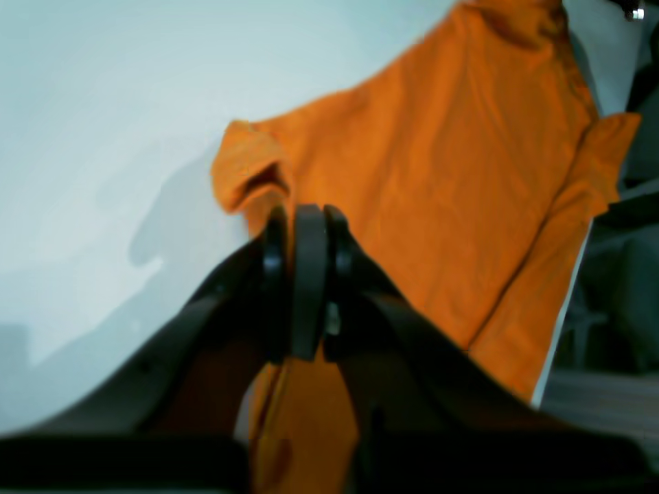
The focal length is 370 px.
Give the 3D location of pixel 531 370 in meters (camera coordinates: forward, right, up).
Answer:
(0.302, 0.157, -0.096)

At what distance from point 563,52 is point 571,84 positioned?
0.113 ft

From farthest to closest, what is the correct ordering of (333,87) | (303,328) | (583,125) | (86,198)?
(583,125), (333,87), (86,198), (303,328)

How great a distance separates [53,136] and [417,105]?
0.22m

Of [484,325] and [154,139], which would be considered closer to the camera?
[154,139]

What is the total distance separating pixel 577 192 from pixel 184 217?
0.37 m

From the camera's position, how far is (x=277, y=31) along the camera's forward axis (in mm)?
203

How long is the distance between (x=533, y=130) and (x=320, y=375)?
1.045ft

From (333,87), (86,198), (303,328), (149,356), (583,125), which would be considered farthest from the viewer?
(583,125)

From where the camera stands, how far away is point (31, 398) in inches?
4.80

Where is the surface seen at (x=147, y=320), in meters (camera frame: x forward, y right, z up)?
(0.148, -0.075, -0.030)

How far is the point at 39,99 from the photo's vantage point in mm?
133

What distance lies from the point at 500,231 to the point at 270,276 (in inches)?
10.55

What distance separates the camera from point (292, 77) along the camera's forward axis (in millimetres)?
206

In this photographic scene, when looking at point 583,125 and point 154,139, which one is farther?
point 583,125

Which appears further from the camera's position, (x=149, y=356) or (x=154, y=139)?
(x=154, y=139)

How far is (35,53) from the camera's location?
133 mm

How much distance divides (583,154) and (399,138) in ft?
0.89

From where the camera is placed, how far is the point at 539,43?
38.6 centimetres

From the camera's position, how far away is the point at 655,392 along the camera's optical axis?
314 millimetres

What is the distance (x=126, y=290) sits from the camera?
14.4cm

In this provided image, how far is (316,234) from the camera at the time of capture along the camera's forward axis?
0.10 meters

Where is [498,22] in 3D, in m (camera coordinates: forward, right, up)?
(0.348, 0.150, 0.201)
